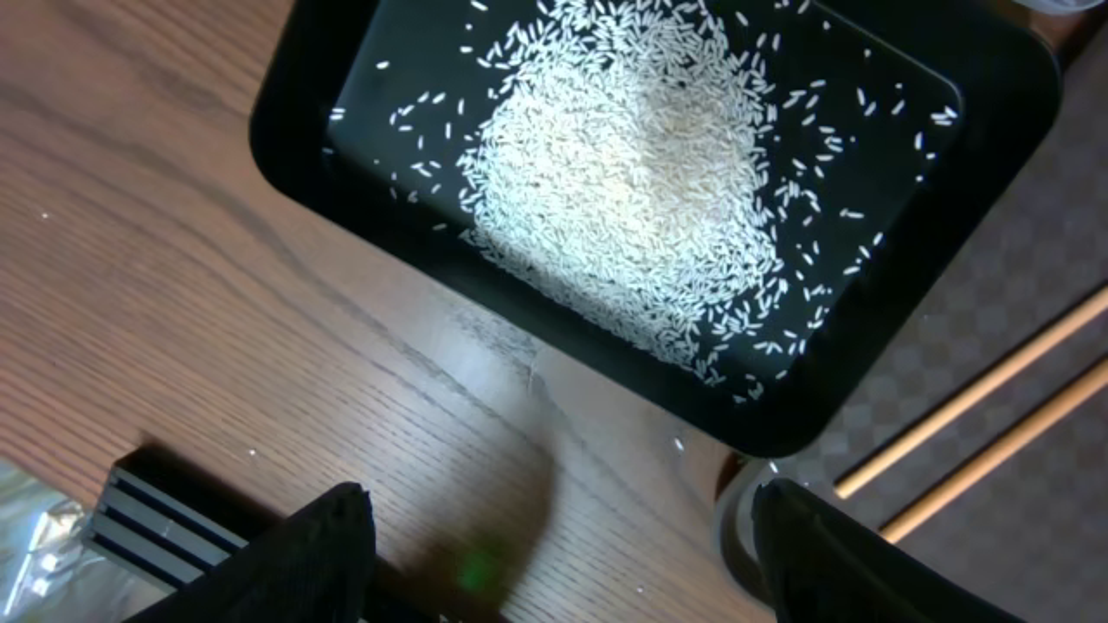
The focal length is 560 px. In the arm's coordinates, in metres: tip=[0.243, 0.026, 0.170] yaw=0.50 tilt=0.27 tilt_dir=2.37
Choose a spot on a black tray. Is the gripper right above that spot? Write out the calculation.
Black tray: at (972, 66)
Spot straight below the gripper: (585, 308)
Error right in the image: about 0.152 m
Error up in the image: about 0.105 m
Image right, in the arm's axes = (cos(yaw), sin(yaw)) = (cos(0.50), sin(0.50)) = (0.878, 0.479)
Image up, in the arm's axes = (-sin(yaw), cos(yaw)) = (-0.479, 0.878)
Move = error right * image right + error up * image up = 0.152 * (0.878, 0.479) + 0.105 * (-0.479, 0.878) = (0.083, 0.165) m
Goal = tip + move = (0.243, 0.026) + (0.083, 0.165) = (0.326, 0.191) m
Length of the move = sqrt(0.083^2 + 0.165^2) = 0.185 m
Lined up (within 0.02 m)? 0.185 >= 0.02, so no
